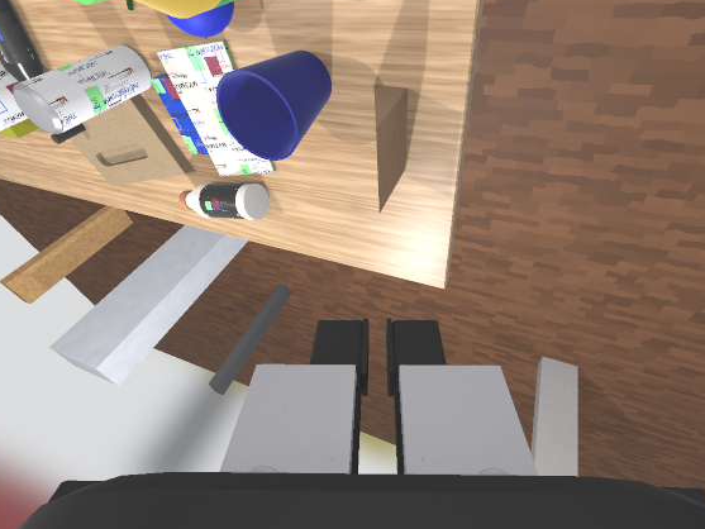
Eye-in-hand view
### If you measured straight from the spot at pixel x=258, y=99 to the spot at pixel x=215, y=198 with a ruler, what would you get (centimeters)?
20

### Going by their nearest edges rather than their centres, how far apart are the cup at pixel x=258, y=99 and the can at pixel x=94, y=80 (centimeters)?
18

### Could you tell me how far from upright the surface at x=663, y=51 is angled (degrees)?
90

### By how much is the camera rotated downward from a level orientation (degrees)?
36

